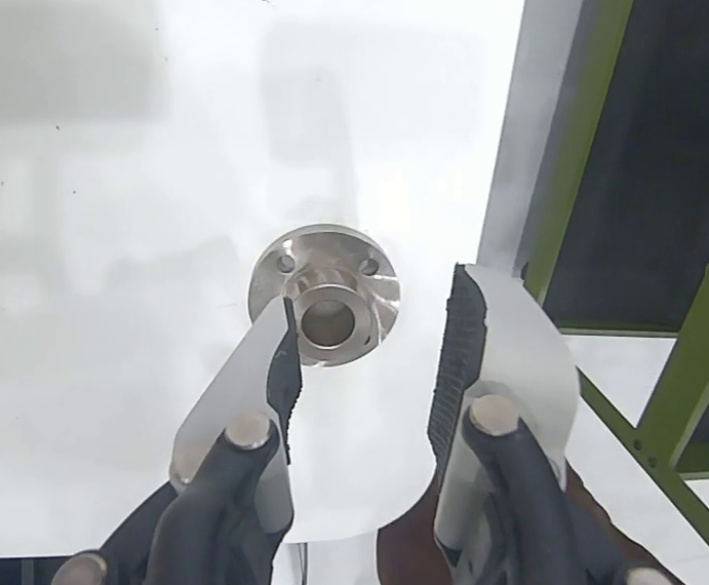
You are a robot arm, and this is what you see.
Prompt: In three-dimensional space, how far apart are the surface at (395, 325) and the surface at (323, 163)? Round it.
Response: It comes to 3 inches.

Prompt: Distance, the surface at (530, 345) to the metal flange near (326, 297)? Round it.
Response: Approximately 3 inches.

Prompt: Guess how far the metal flange near (326, 297) is from the lens. Round it.
Response: 7 inches or so.

Prompt: How far apart, point to point, are the surface at (383, 243) and the surface at (668, 264)? Round it.
Response: My estimate is 31 inches.

